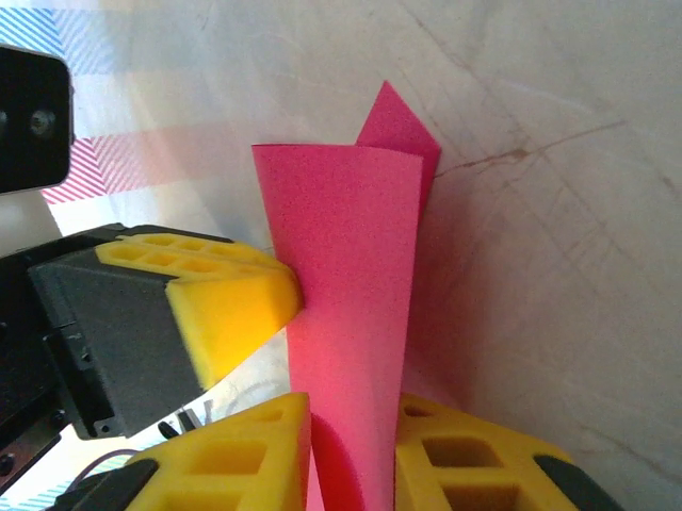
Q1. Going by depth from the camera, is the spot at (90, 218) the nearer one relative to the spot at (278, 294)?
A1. no

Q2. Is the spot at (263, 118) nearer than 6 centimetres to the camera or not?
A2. no

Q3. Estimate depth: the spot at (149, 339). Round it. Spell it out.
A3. twelve centimetres

